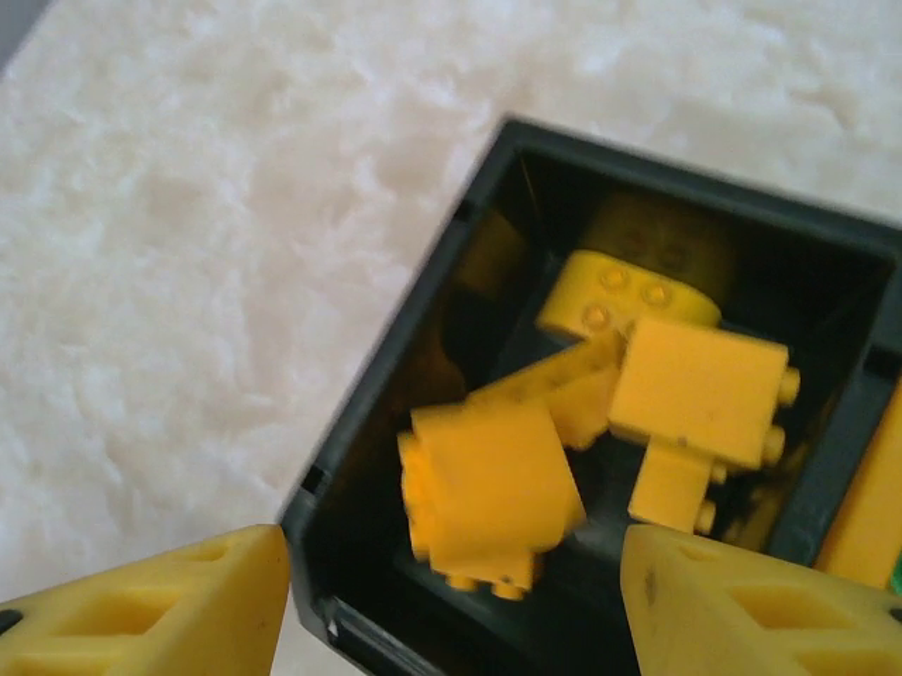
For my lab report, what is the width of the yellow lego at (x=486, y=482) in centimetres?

about 5.1 centimetres

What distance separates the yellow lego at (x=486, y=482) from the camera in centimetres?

about 15.8 centimetres

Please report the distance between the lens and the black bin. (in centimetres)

about 15.4 centimetres

